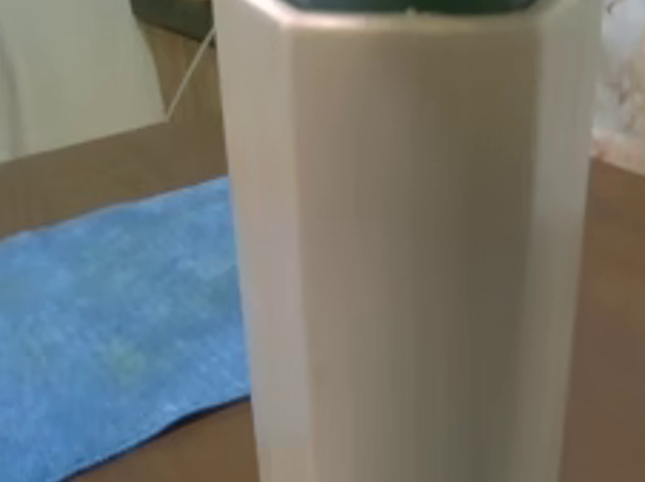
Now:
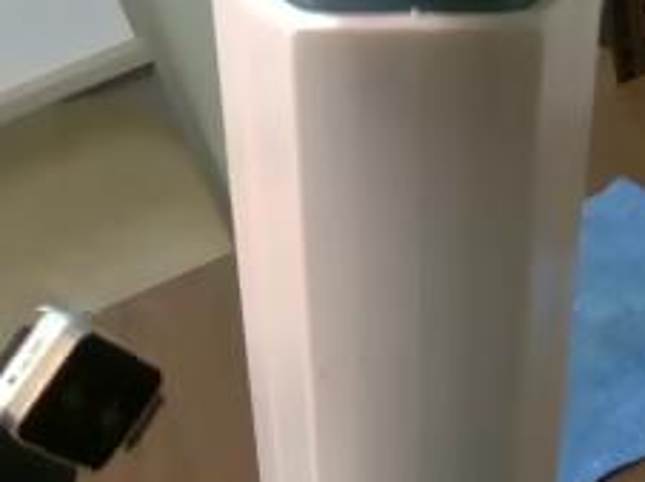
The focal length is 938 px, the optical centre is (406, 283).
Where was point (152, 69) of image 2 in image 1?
out of view
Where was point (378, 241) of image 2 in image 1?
moved
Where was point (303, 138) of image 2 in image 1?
moved
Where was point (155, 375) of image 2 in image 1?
moved
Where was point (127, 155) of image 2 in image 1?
out of view
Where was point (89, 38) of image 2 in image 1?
out of view
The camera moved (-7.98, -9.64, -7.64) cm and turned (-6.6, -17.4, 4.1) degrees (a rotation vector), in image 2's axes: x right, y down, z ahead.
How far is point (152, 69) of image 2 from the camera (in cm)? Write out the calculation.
Match in image 1: out of view, so can't triangulate
Estimated depth: about 146.3 cm
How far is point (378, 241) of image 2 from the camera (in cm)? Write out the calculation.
Match in image 1: it moved, so can't triangulate
Estimated depth: about 6.0 cm
